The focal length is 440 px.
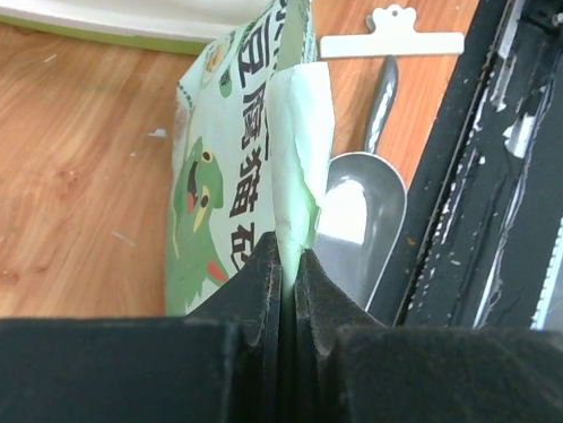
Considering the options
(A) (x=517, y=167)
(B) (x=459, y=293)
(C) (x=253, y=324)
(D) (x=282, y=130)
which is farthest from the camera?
(A) (x=517, y=167)

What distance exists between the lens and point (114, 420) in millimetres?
30

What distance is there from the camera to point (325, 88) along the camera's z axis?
0.361ft

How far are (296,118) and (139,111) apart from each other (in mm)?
308

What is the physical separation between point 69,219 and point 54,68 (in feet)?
0.43

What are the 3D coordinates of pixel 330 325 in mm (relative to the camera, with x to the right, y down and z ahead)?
(9, 20, 78)

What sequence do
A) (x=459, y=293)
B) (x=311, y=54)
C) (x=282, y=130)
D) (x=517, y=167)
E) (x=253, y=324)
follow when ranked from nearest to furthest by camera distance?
(x=253, y=324)
(x=282, y=130)
(x=311, y=54)
(x=459, y=293)
(x=517, y=167)

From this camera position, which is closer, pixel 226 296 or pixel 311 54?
pixel 226 296

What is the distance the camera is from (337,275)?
369mm

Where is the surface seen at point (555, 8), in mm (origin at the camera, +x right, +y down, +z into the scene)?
(294, -218, 454)

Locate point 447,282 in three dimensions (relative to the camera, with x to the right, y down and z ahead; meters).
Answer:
(0.152, 0.065, 0.403)

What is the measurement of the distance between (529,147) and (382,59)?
17.3 centimetres

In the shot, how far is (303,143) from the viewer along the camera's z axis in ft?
0.36

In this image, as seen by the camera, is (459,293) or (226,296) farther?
(459,293)

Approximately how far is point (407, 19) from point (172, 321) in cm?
44.6

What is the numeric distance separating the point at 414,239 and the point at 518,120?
167 millimetres

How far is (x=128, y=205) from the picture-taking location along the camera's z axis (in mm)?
371

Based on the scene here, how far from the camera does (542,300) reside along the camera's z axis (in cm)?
41.3

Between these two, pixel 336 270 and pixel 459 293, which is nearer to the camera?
pixel 336 270

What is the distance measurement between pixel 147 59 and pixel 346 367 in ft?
1.33

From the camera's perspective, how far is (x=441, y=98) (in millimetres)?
427

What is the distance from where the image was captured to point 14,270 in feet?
1.16

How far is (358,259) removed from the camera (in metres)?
0.38
